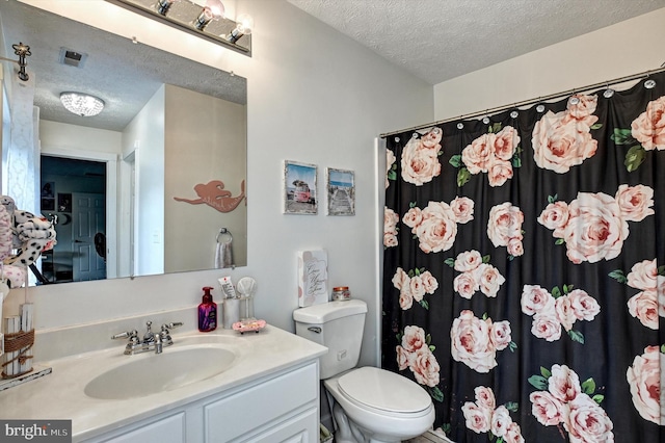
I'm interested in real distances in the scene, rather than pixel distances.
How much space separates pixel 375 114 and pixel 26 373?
2121 mm

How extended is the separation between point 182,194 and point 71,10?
725 mm

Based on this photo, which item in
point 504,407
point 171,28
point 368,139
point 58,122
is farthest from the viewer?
point 368,139

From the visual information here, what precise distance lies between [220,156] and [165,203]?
0.32 meters

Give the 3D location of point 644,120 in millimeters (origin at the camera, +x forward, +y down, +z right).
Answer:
(1356, -429, 1321)

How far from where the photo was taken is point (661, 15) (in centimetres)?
180

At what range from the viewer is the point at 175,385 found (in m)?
1.16

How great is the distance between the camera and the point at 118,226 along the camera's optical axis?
1.21m

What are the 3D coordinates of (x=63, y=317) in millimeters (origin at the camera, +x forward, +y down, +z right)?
(1089, 326, -912)

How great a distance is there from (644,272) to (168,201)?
202 cm

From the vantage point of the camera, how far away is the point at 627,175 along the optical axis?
140 centimetres

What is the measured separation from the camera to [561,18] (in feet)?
6.15

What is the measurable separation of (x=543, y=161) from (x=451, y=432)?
5.24 feet

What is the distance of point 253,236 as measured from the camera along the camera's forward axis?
61.8 inches

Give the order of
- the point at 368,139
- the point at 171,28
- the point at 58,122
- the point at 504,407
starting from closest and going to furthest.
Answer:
the point at 58,122, the point at 171,28, the point at 504,407, the point at 368,139

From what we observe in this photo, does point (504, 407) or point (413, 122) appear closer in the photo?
point (504, 407)

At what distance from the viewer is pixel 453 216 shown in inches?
75.0

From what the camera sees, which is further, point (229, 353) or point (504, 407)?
point (504, 407)

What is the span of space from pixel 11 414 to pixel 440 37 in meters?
2.54

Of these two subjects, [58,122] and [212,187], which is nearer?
[58,122]

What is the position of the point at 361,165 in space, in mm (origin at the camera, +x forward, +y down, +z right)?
(2133, -370, 190)

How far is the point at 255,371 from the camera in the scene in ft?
3.27

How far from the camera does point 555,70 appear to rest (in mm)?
2166
